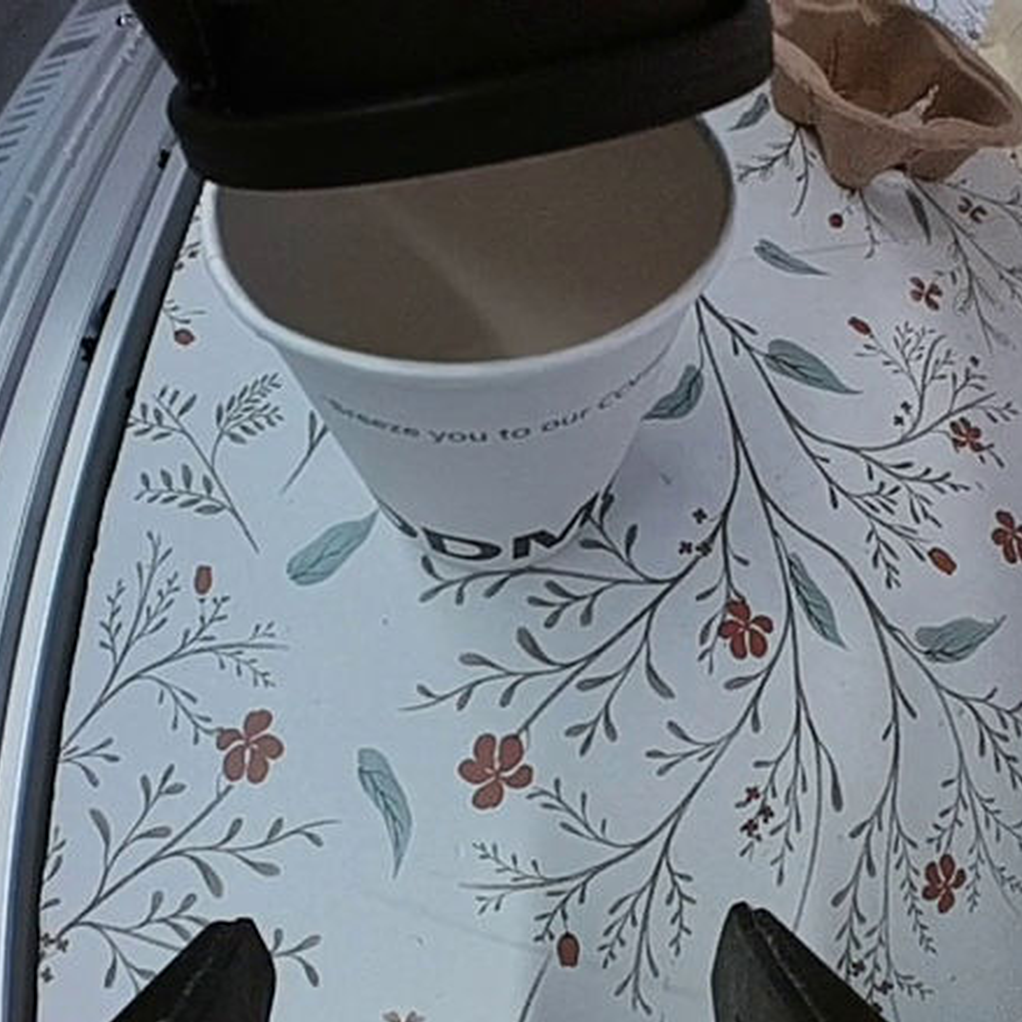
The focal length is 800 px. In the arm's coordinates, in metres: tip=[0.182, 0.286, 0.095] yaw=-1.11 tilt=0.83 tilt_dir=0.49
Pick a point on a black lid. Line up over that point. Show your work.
Black lid: at (299, 94)
Where the gripper would land: (501, 914)
Error right in the picture ≈ -0.017 m
Error up in the picture ≈ 0.091 m
Picture right, in the arm's axes = (cos(yaw), sin(yaw)) = (cos(-1.11), sin(-1.11)) = (0.445, -0.896)
Picture up, in the arm's axes = (-sin(yaw), cos(yaw)) = (0.896, 0.445)
Move = error right × picture right + error up × picture up = -0.017 × (0.445, -0.896) + 0.091 × (0.896, 0.445) = (0.074, 0.056) m
Target = tip + move = (0.182, 0.286) + (0.074, 0.056) = (0.256, 0.342) m
Distance to move = √(0.074² + 0.056²) = 0.093 m
Lined up to begin with (within 0.02 m)? 0.093 ≥ 0.02, so no
